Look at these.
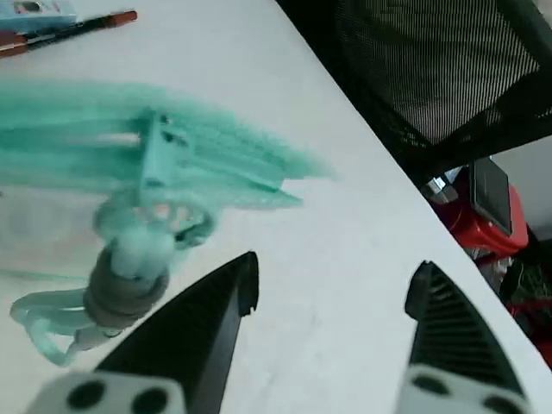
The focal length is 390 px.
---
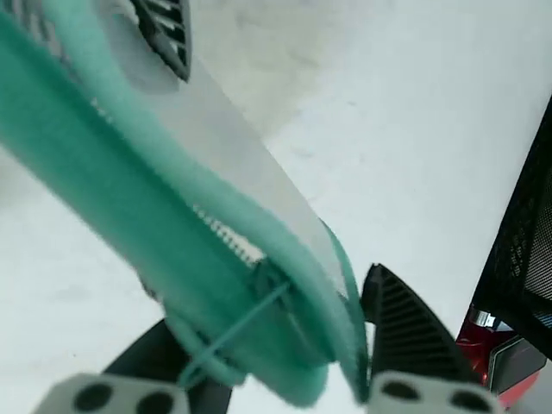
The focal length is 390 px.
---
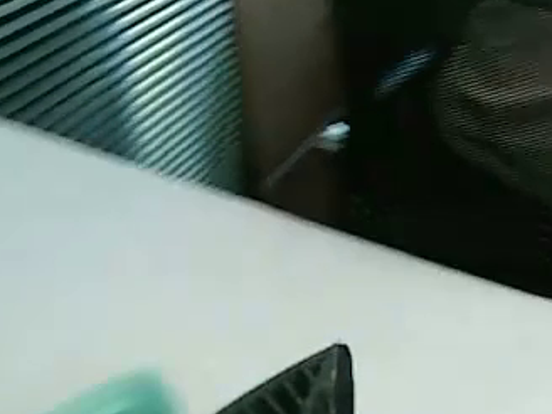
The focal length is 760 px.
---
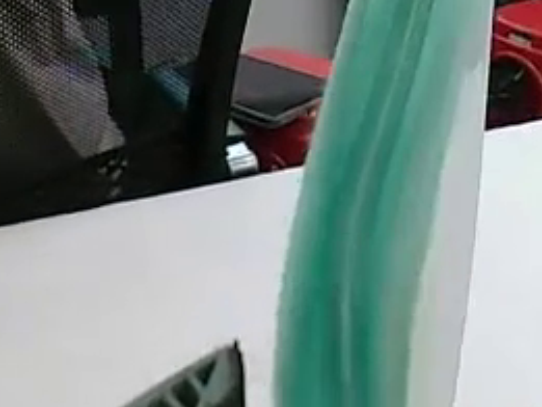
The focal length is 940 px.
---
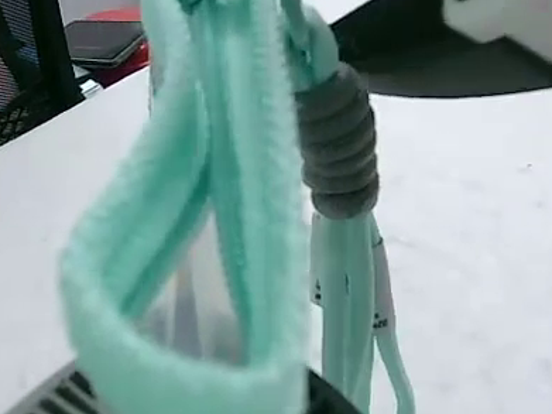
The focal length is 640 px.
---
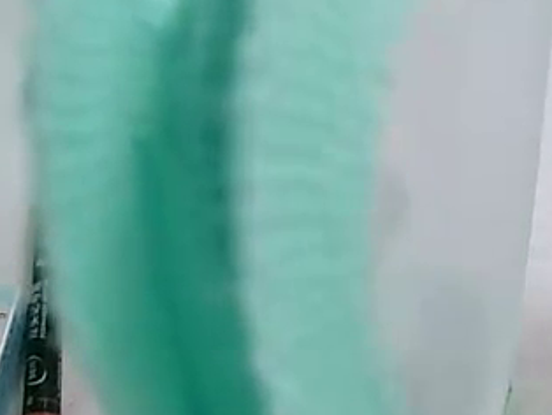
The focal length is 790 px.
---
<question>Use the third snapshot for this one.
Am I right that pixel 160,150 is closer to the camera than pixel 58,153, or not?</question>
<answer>no</answer>
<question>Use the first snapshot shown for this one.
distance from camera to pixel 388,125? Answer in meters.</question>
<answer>0.718 m</answer>
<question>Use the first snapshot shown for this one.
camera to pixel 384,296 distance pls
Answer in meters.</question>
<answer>0.407 m</answer>
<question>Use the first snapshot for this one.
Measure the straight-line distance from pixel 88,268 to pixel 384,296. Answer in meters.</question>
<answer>0.282 m</answer>
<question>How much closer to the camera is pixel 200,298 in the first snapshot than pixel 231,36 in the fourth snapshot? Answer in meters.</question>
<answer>0.641 m</answer>
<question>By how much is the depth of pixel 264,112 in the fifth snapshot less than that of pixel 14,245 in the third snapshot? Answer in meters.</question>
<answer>0.484 m</answer>
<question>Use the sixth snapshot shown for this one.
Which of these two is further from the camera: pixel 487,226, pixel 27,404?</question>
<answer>pixel 487,226</answer>
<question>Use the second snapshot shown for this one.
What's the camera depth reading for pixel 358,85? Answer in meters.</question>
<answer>0.314 m</answer>
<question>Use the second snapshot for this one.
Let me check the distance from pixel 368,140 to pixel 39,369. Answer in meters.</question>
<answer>0.308 m</answer>
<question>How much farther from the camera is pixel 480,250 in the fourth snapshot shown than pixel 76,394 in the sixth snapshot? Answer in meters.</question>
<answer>0.251 m</answer>
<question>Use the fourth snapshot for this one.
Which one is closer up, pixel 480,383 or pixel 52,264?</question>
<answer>pixel 480,383</answer>
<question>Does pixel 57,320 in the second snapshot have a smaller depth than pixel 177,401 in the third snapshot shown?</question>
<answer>yes</answer>
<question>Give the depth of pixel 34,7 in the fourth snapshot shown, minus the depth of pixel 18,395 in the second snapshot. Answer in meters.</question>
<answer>0.373 m</answer>
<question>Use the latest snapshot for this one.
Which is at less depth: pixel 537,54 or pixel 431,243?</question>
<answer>pixel 431,243</answer>
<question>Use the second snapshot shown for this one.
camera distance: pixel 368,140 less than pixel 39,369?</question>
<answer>no</answer>
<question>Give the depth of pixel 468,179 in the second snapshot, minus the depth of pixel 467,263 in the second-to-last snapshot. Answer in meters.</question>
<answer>0.078 m</answer>
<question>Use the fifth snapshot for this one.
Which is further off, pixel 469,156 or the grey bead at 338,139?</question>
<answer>pixel 469,156</answer>
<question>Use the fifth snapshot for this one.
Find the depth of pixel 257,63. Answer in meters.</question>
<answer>0.099 m</answer>
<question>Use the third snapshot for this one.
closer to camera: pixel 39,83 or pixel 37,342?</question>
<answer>pixel 37,342</answer>
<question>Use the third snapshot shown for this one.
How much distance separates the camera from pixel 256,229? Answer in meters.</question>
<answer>0.583 m</answer>
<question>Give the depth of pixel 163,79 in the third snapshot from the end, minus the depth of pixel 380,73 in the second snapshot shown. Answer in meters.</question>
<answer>0.446 m</answer>
